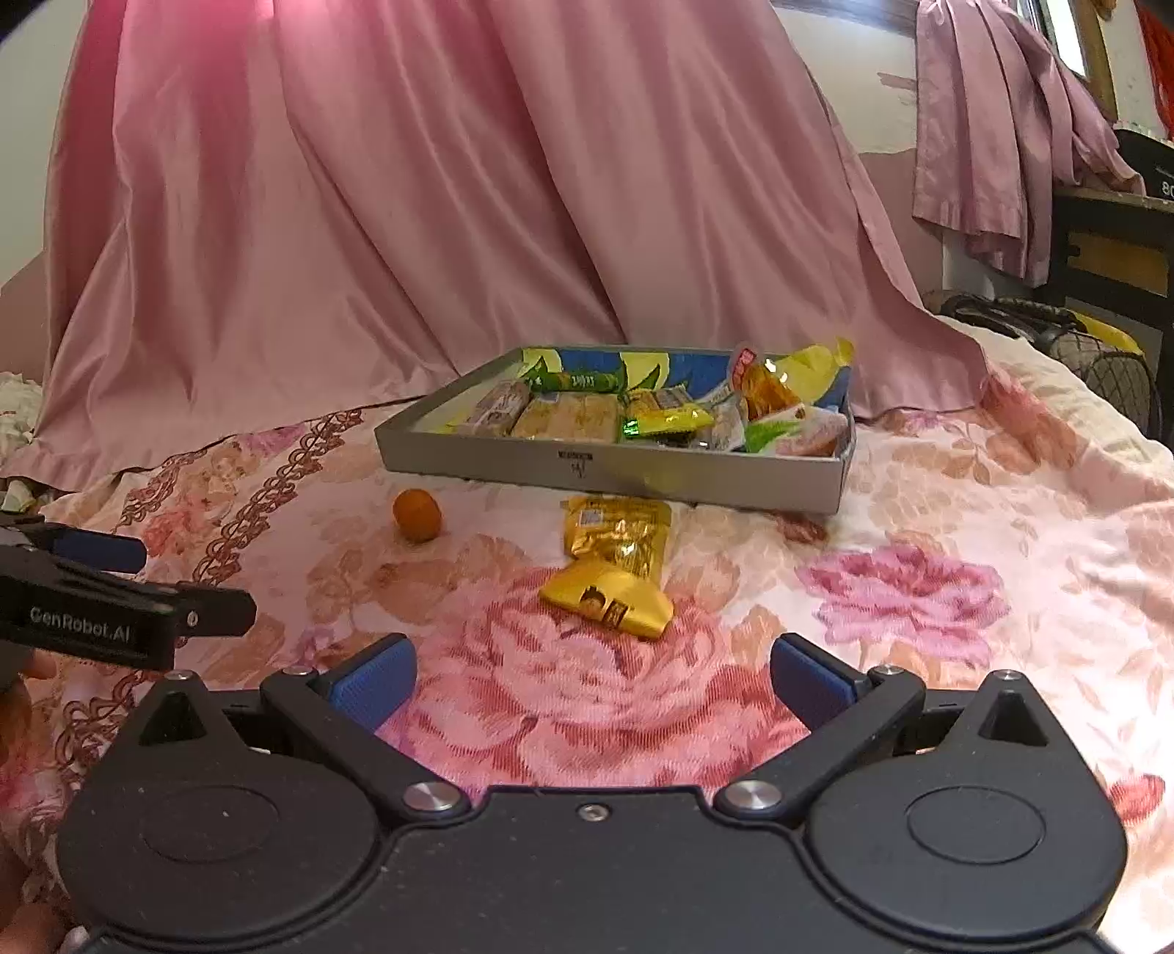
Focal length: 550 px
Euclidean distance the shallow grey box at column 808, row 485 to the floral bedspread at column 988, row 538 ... 12.6 centimetres.
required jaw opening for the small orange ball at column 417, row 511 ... 2.8 centimetres.
